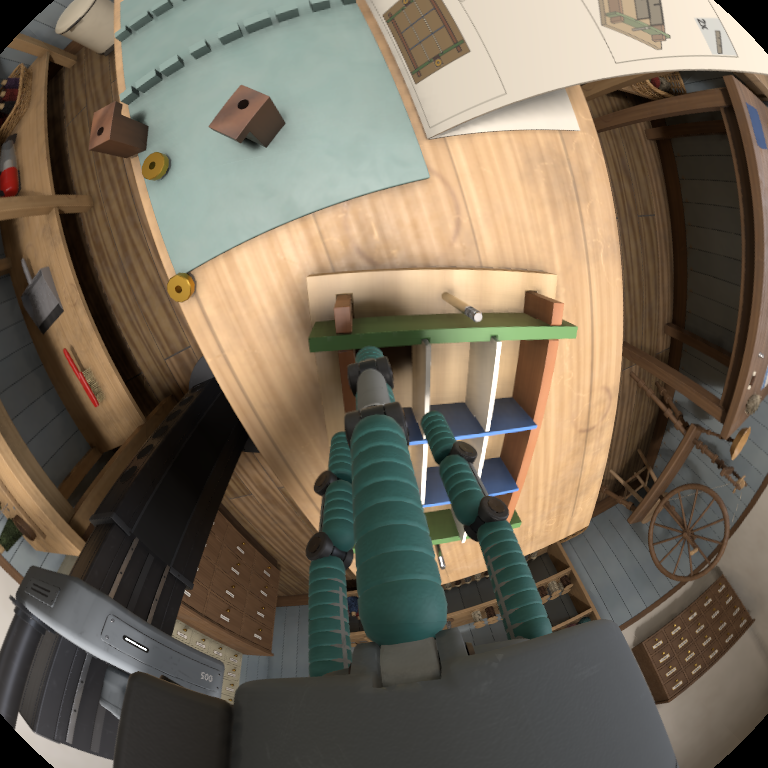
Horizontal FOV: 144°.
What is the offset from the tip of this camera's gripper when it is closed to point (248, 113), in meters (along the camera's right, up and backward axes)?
(-0.099, 0.218, 0.031)

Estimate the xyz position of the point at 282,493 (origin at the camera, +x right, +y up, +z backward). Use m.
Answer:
(-0.546, -0.589, -1.509)

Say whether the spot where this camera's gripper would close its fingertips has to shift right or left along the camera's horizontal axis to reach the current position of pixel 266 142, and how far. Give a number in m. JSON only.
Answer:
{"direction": "left", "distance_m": 0.104}

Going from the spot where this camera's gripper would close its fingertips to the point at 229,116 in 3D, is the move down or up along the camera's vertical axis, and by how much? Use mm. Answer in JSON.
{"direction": "up", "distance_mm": 218}

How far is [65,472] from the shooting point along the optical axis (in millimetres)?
819

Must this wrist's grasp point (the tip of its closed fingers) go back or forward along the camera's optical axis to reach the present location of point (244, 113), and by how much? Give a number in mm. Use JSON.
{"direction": "back", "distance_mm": 31}

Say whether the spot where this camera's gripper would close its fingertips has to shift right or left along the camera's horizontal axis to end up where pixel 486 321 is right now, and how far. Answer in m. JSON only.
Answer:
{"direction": "right", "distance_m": 0.089}

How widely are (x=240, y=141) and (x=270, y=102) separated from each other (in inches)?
1.52

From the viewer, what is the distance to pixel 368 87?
186 mm

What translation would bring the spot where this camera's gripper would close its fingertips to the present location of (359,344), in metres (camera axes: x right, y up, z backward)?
(-0.019, 0.051, -0.057)

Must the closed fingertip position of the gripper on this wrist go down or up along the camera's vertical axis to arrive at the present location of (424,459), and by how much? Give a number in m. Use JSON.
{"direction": "down", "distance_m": 0.049}

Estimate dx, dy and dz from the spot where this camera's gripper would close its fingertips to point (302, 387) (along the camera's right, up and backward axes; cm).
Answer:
(-8.9, 1.7, -14.9)

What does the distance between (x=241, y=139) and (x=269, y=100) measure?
37mm

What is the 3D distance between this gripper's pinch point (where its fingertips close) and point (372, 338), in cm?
7.9

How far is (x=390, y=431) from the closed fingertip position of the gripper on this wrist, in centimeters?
9.6

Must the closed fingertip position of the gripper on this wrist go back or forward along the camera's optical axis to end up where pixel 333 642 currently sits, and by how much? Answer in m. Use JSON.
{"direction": "back", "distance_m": 0.096}

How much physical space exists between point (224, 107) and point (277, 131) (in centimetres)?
6.6

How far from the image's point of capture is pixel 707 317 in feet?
3.188

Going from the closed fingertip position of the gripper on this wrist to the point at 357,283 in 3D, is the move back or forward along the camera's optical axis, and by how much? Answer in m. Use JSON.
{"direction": "forward", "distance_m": 0.083}

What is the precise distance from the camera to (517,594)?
0.267ft
